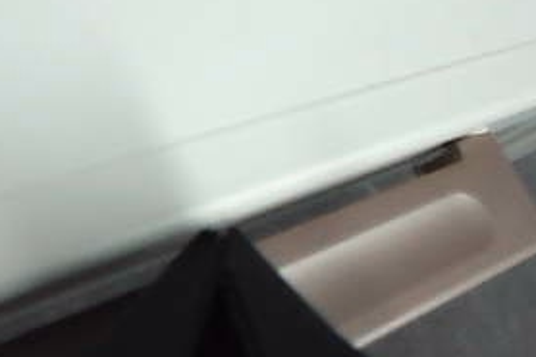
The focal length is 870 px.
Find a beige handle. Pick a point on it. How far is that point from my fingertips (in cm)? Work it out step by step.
Where the fingertips would meet: at (225, 293), depth ≈ 12.3 cm
Beige handle: at (417, 236), depth ≈ 17.1 cm
Ahead = object depth - fingertip depth = 17.1 - 12.3 = 4.8 cm
Right of the fingertips ≈ 3.8 cm
Down from the fingertips ≈ 0.0 cm
Total distance = √(ahead² + right² + down²) = √(4.8² + 3.8² + 0.0²) = 6.1 cm
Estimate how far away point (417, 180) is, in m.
0.175
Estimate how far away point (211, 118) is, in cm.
13.8
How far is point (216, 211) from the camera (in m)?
0.132
